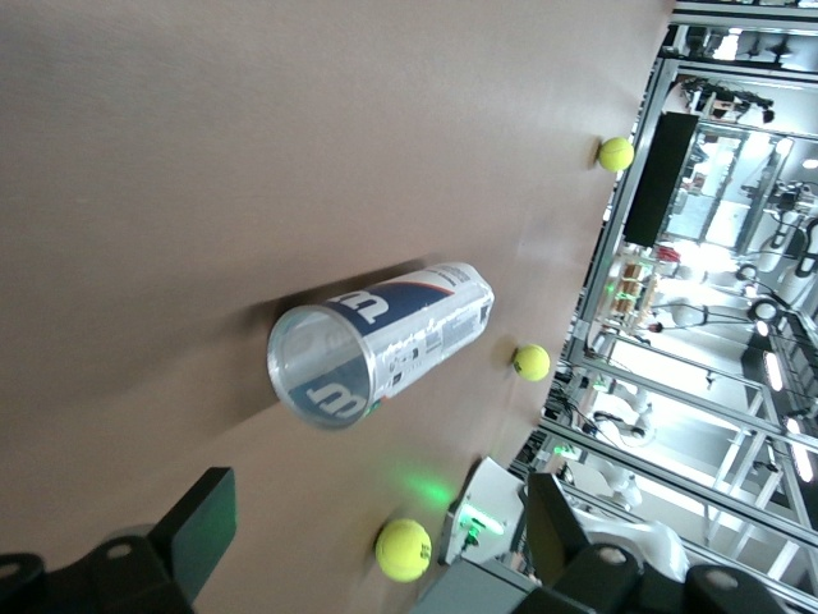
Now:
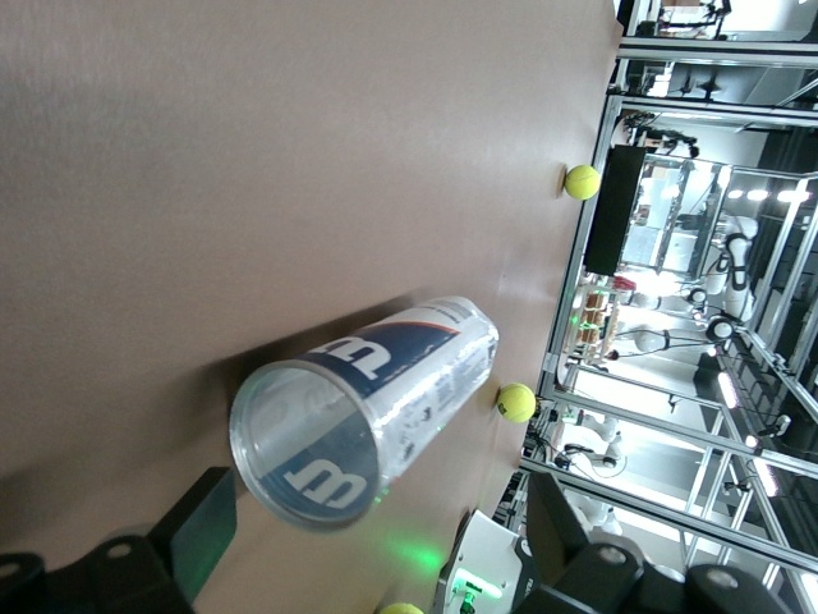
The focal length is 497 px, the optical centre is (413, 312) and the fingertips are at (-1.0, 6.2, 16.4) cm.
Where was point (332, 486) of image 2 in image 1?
[342, 403]
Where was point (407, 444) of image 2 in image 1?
[395, 373]
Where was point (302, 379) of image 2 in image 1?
[324, 321]
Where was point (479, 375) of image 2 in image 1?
[470, 329]
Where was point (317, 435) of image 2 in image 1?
[334, 365]
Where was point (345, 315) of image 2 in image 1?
[364, 273]
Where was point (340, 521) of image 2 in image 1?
[342, 424]
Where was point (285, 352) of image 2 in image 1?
[311, 299]
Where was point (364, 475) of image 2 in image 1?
[365, 396]
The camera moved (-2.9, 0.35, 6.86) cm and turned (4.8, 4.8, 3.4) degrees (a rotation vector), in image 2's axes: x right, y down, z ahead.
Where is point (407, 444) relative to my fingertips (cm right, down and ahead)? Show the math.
In image 1: (395, 373)
Lens distortion: small
Without the rotation = (395, 373) rotated by (-4.8, -4.8, -3.4) degrees = (358, 419)
Disparity in x = 358 - 407 = -49 px
Pixels from centre = 358 - 413 = -55 px
Depth = (focal length * move right - pixels from centre * move ahead) / disparity = (497 * (-2.9) - (-55) * 6.86) / (-49) = (-1441.3 - (-377.3)) / (-49) = -1064 / (-49) = 21.7 cm
Right of the camera = (x - centre x) * depth / focal length = (407 - 413) * 21.7 / 497 = -0.3 cm
Down from the camera = (y - centre y) * depth / focal length = (444 - 312) * 21.7 / 497 = 5.8 cm
From the fingertips = (right, down, depth) - fingertips = (-0.3, 5.8, 21.7) - (-1.0, 6.2, 16.4) = (0.7, -0.4, 5.3) cm
Is that point where the fingertips would close? no
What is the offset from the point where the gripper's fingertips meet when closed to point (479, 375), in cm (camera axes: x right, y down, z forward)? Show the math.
In image 1: (470, 329)
Lens distortion: small
Without the rotation = (470, 329) rotated by (-4.8, -4.8, -3.4) degrees = (430, 368)
Disparity in x = 430 - 479 = -49 px
Pixels from centre = 430 - 413 = 17 px
Depth = (focal length * move right - pixels from centre * move ahead) / disparity = (497 * (-2.9) - 17 * 6.86) / (-49) = (-1441.3 - 116.62) / (-49) = -1557.92 / (-49) = 31.8 cm
Right of the camera = (x - centre x) * depth / focal length = (479 - 413) * 31.8 / 497 = 4.2 cm
Down from the camera = (y - centre y) * depth / focal length = (375 - 312) * 31.8 / 497 = 4.0 cm
From the fingertips = (right, down, depth) - fingertips = (4.2, 4.0, 31.8) - (-1.0, 6.2, 16.4) = (5.2, -2.2, 15.4) cm
Is that point where the fingertips would close? no
